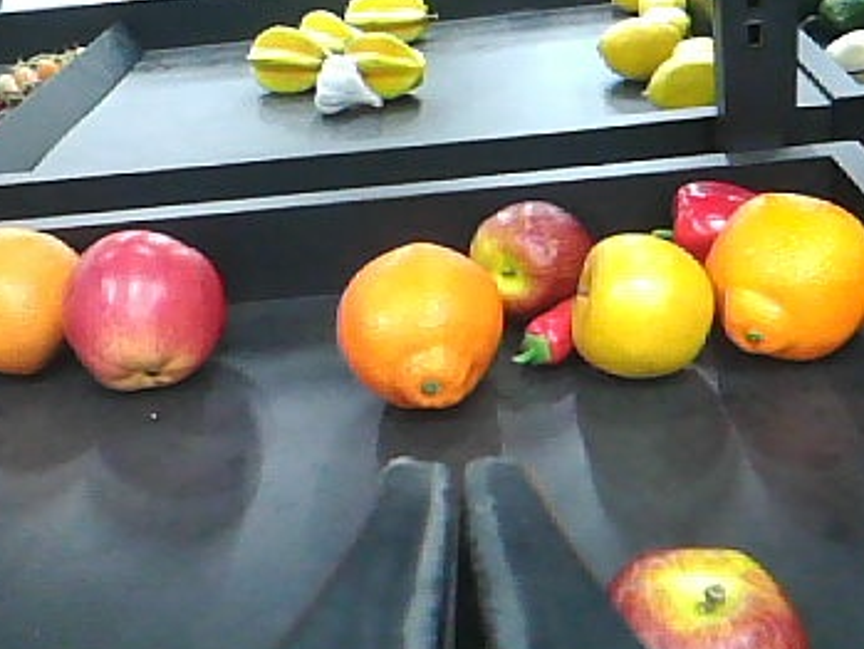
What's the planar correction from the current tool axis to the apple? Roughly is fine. Along its own axes, the gripper should go toward the apple by 8 cm to the right and 20 cm down.
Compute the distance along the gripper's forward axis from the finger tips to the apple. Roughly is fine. The forward offset of the apple from the gripper's fingertips along the tool axis is 23 cm.
